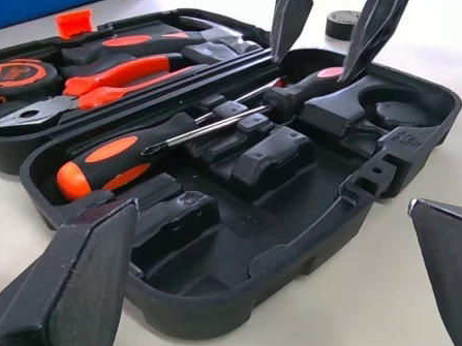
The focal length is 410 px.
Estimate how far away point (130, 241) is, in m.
0.098
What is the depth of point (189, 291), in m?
0.166
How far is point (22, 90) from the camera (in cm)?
25.6
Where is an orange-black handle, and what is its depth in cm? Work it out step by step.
Position in the image: (105, 167)
Opposite edges: (60, 189), (195, 126)
Size in pixels = sqrt((195 - 60)^2 + (189 - 126)^2) = 149 px
Physical size: about 8.0 cm
Distance = focal length * physical size / size in pixels = 410 * 8.0 / 149 = 22.0 cm
